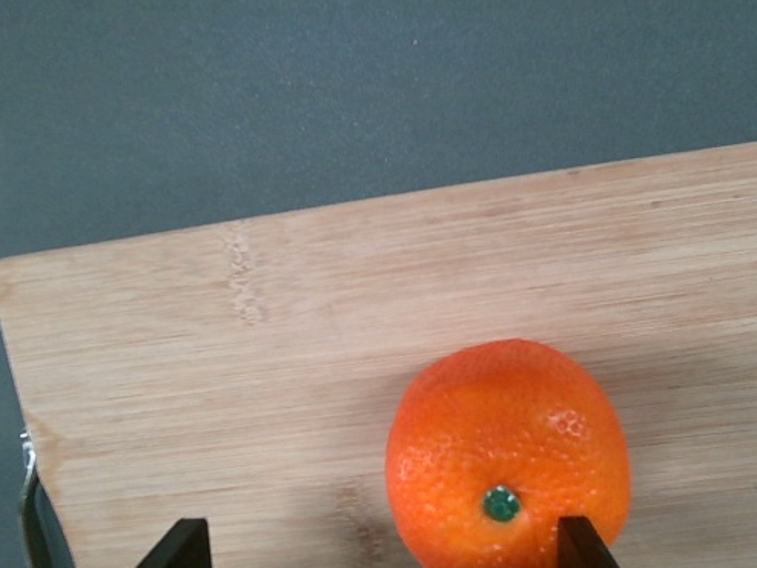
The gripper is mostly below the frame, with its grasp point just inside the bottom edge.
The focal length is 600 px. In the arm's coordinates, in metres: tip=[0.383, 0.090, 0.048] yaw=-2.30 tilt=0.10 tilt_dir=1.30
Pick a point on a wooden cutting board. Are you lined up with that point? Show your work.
Wooden cutting board: at (215, 370)
Spot straight below the gripper: (405, 492)
Gap right in the picture ~ -0.065 m
Gap up in the picture ~ 0.044 m
Picture right, in the arm's axes = (cos(yaw), sin(yaw)) = (cos(-2.30), sin(-2.30)) = (-0.666, -0.746)
Picture up, in the arm's axes = (-sin(yaw), cos(yaw)) = (0.746, -0.666)
Move = gap right * picture right + gap up * picture up = -0.065 * (-0.666, -0.746) + 0.044 * (0.746, -0.666) = (0.076, 0.019) m
Goal = tip + move = (0.383, 0.090) + (0.076, 0.019) = (0.459, 0.109) m
Length of the move = sqrt(0.076**2 + 0.019**2) = 0.078 m
Lined up (within 0.02 m)? 0.078 >= 0.02, so no
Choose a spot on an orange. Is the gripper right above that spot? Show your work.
Orange: at (505, 438)
Spot straight below the gripper: (405, 492)
Gap right in the picture ~ 0.033 m
Gap up in the picture ~ 0.037 m
Picture right, in the arm's axes = (cos(yaw), sin(yaw)) = (cos(-2.30), sin(-2.30)) = (-0.666, -0.746)
Picture up, in the arm's axes = (-sin(yaw), cos(yaw)) = (0.746, -0.666)
Move = gap right * picture right + gap up * picture up = 0.033 * (-0.666, -0.746) + 0.037 * (0.746, -0.666) = (0.006, -0.049) m
Goal = tip + move = (0.383, 0.090) + (0.006, -0.049) = (0.389, 0.041) m
Length of the move = sqrt(0.006**2 + (-0.049)**2) = 0.049 m
Lined up (within 0.02 m)? 0.049 >= 0.02, so no
